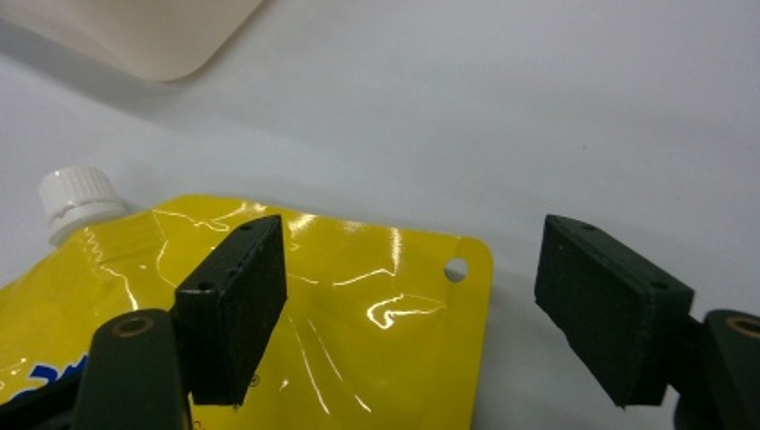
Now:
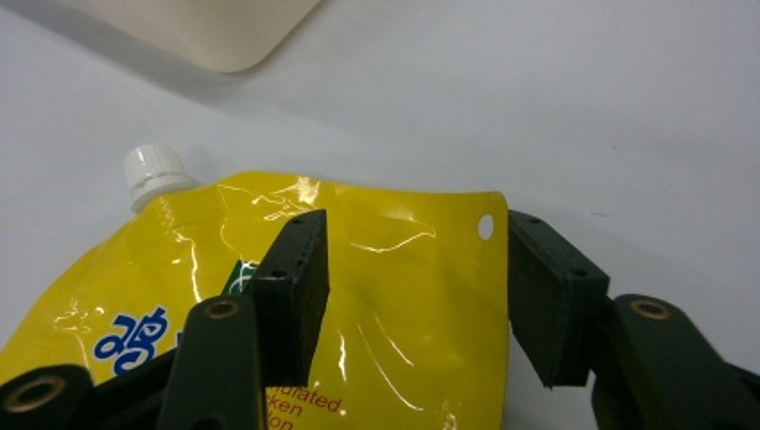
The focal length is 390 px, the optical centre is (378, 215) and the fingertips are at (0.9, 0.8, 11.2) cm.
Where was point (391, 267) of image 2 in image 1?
[346, 299]
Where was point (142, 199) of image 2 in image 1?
[63, 231]
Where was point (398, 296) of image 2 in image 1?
[352, 331]
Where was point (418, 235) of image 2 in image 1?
[375, 272]
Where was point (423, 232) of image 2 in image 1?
[382, 268]
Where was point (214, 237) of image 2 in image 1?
[149, 272]
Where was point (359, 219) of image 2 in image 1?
[311, 247]
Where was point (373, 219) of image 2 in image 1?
[326, 247]
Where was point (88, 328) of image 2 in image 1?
[2, 383]
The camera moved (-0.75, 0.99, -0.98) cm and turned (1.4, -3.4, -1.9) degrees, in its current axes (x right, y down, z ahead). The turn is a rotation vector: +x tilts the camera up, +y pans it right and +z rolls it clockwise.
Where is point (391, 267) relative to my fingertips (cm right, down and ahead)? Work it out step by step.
Same point in image 1: (346, 299)
Lens distortion: small
Without the rotation = (346, 299) rotated by (-1.4, 3.4, 1.9) degrees = (366, 308)
Parallax in y = 308 - 267 = 41 px
Pixels from centre = 308 - 215 = 93 px
Depth = (focal length * move down - pixels from centre * move ahead) / parallax = (390 * 0.99 - 93 * (-0.98)) / 41 = (386.1 - (-91.14)) / 41 = 477.24 / 41 = 11.6 cm
Right of the camera = (x - centre x) * depth / focal length = (391 - 378) * 11.6 / 390 = 0.4 cm
Down from the camera = (y - centre y) * depth / focal length = (267 - 215) * 11.6 / 390 = 1.5 cm
From the fingertips = (right, down, depth) - fingertips = (0.4, 1.5, 11.6) - (0.9, 0.8, 11.2) = (-0.5, 0.7, 0.4) cm
Between the fingers? yes
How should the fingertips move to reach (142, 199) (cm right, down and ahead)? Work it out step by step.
Same point in image 1: (63, 231)
Lens distortion: small
Without the rotation = (63, 231) rotated by (-1.4, 3.4, 1.9) degrees = (99, 230)
Parallax in x = 99 - 142 = -43 px
Pixels from centre = 99 - 378 = -279 px
Depth = (focal length * move right - pixels from centre * move ahead) / parallax = (390 * (-0.75) - (-279) * (-0.98)) / (-43) = (-292.5 - 273.42) / (-43) = -565.92 / (-43) = 13.2 cm
Right of the camera = (x - centre x) * depth / focal length = (142 - 378) * 13.2 / 390 = -8.0 cm
Down from the camera = (y - centre y) * depth / focal length = (199 - 215) * 13.2 / 390 = -0.5 cm
From the fingertips = (right, down, depth) - fingertips = (-8.0, -0.5, 13.2) - (0.9, 0.8, 11.2) = (-8.9, -1.3, 2.0) cm
Between the fingers? no
